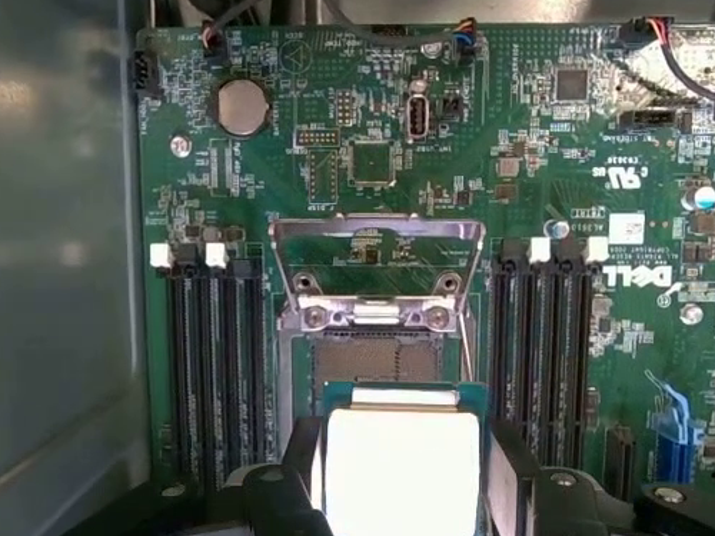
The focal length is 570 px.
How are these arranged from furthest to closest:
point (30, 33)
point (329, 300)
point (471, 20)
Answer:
point (329, 300), point (471, 20), point (30, 33)

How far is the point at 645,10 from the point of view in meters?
0.216

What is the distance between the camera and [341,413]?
0.142m

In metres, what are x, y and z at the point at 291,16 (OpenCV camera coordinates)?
(-0.026, -0.099, 0.222)

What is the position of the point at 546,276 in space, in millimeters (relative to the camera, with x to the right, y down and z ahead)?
(70, 3, 209)

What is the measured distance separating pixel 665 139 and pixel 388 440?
0.155 metres

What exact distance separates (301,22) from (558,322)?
0.503 ft

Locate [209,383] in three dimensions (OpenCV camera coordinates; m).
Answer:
(-0.057, 0.045, 0.218)

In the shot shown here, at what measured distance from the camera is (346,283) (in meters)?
0.217

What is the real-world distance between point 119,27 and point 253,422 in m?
0.155

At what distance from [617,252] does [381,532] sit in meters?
0.138

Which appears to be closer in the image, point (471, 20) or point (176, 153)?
point (471, 20)

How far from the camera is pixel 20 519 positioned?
147mm

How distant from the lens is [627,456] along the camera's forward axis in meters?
0.212

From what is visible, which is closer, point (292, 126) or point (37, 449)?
point (37, 449)

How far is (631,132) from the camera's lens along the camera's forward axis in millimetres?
207

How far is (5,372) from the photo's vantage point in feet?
0.459

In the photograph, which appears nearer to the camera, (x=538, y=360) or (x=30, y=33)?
(x=30, y=33)

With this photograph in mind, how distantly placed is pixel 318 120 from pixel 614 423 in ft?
0.538

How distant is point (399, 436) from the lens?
0.140m

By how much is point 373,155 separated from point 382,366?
0.261 ft

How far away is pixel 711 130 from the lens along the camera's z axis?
0.677 ft

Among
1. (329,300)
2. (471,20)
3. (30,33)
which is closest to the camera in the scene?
(30,33)
